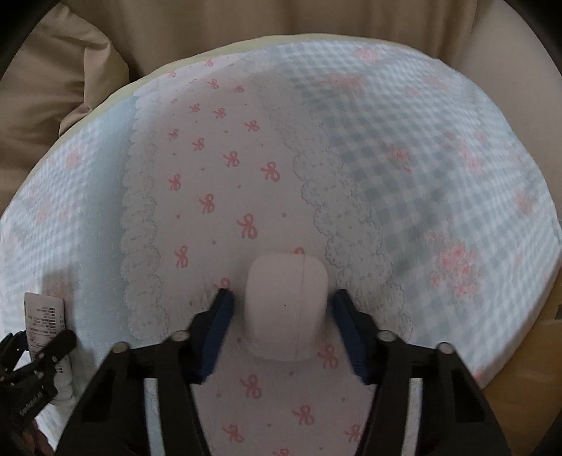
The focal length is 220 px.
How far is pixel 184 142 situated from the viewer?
161 mm

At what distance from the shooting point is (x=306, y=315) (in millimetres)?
102

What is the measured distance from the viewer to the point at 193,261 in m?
0.128

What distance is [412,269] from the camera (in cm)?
11.7

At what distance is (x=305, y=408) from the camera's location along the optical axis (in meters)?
0.098

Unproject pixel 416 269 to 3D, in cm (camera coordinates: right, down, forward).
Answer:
(8.5, 1.9, 11.6)

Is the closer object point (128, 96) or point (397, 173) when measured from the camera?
point (397, 173)

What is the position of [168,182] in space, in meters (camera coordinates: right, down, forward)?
(-0.088, -0.044, 0.148)

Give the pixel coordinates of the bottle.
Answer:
[44,322]

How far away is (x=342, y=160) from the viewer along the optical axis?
0.145 m

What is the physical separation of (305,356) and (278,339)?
19 millimetres

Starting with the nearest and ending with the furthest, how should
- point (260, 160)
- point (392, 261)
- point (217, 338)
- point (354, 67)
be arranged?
point (217, 338), point (392, 261), point (260, 160), point (354, 67)

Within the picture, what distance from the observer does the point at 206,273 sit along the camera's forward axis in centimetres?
12.5

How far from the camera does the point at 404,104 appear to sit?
0.548 ft

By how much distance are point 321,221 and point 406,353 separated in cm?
9.0

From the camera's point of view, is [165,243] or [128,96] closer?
[165,243]

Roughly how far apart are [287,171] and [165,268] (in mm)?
106

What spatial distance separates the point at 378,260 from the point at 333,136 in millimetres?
100

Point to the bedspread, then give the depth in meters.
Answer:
[438, 168], 0.139 meters
